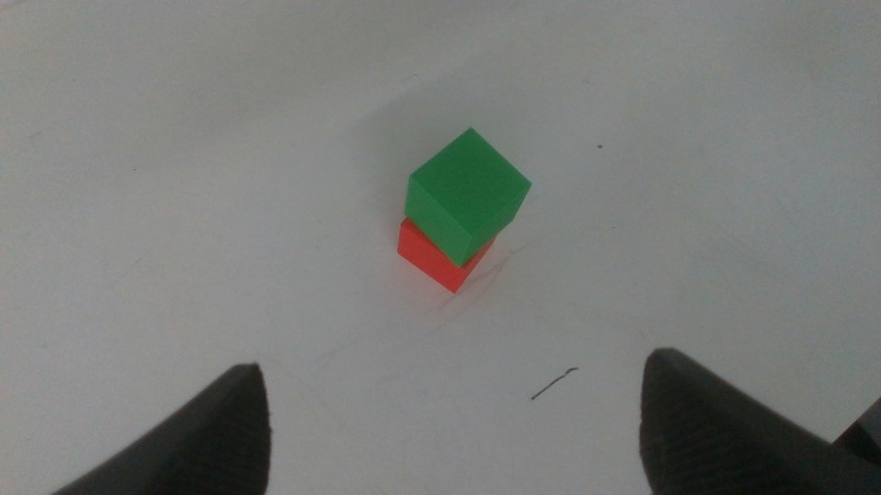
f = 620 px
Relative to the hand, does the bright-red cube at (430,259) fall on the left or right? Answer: Left
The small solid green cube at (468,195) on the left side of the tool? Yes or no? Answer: No
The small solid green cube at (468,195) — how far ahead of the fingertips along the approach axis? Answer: 0.229m
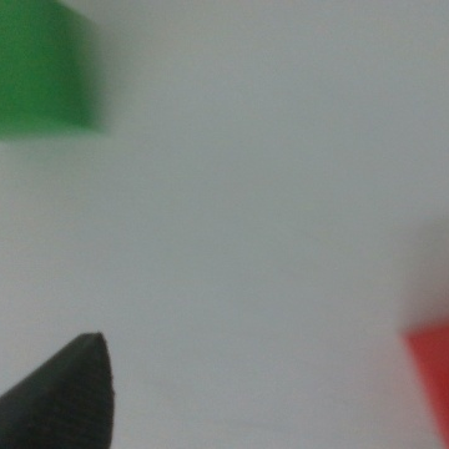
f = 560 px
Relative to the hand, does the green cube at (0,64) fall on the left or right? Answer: Left
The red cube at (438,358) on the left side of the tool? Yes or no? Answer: No
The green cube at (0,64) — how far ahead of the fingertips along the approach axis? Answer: 0.108m
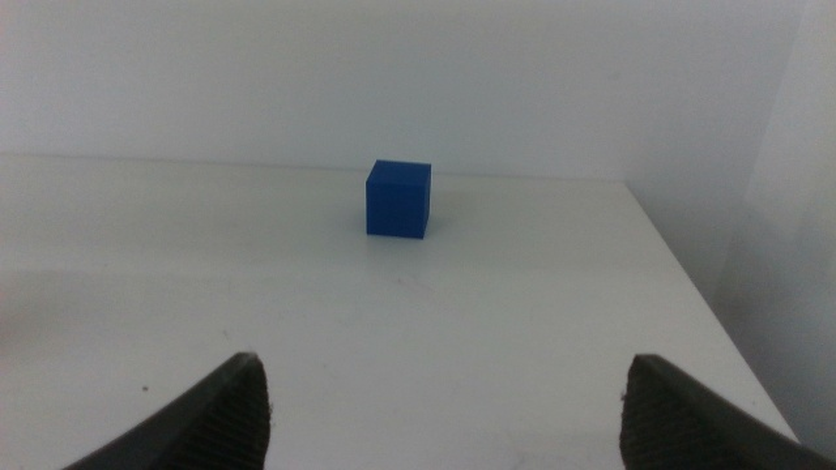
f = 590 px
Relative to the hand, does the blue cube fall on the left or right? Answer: Left
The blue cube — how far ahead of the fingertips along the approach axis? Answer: 0.368m
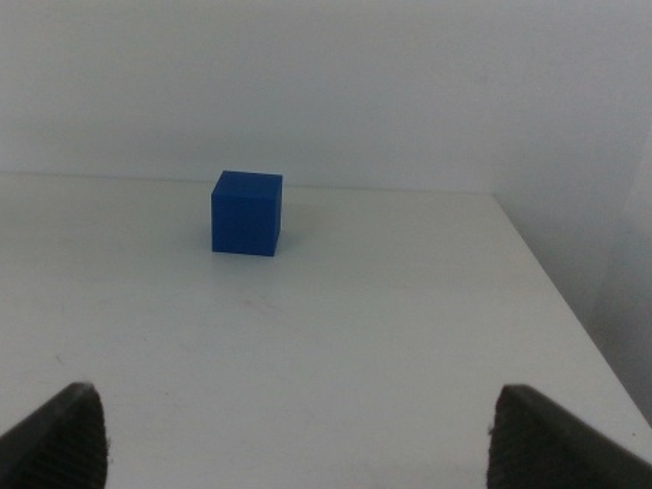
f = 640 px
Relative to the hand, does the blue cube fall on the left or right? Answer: Left
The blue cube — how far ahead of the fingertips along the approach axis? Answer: 0.369m
